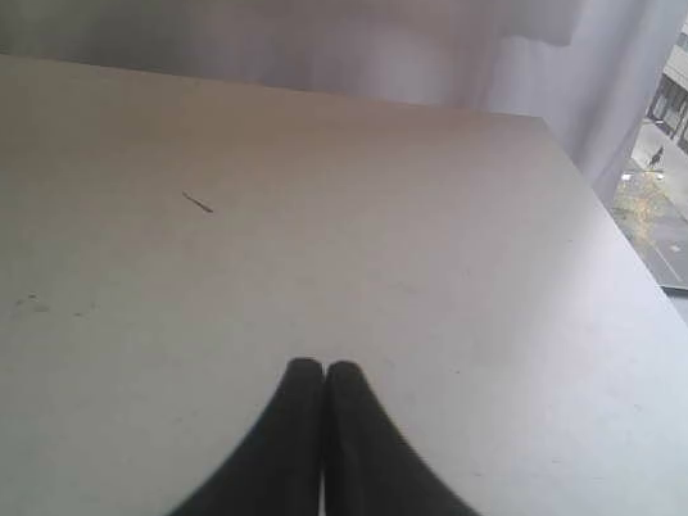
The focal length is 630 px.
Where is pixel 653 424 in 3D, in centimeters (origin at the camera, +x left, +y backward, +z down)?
(-16.1, -34.2, 8.6)

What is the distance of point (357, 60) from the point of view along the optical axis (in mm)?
733

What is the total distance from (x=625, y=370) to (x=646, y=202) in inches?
81.62

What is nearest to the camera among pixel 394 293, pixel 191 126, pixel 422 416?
pixel 422 416

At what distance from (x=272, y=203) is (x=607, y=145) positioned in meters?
0.473

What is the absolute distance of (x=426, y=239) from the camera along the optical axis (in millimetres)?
471

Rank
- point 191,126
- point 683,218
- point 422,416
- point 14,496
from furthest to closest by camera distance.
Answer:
point 683,218 → point 191,126 → point 422,416 → point 14,496

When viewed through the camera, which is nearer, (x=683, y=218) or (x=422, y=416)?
(x=422, y=416)

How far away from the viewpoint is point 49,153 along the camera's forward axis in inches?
20.70

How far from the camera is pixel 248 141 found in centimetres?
58.3

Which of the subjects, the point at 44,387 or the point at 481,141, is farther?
the point at 481,141

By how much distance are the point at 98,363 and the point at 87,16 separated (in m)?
0.518

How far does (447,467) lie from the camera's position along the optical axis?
30.5cm

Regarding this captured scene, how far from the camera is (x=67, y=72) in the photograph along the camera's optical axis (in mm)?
684

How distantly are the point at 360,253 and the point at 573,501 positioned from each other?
0.209 m

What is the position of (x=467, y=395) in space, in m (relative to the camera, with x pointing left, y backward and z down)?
(-0.066, -0.344, 0.073)

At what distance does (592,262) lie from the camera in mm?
466

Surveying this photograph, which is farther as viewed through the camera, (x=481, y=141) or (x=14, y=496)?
(x=481, y=141)

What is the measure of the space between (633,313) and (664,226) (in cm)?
195.8

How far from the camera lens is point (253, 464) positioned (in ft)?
0.265

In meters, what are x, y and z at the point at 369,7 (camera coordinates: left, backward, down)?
(-0.028, -0.698, -0.280)

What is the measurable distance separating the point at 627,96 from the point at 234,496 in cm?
77.6

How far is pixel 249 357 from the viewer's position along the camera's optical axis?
1.155ft
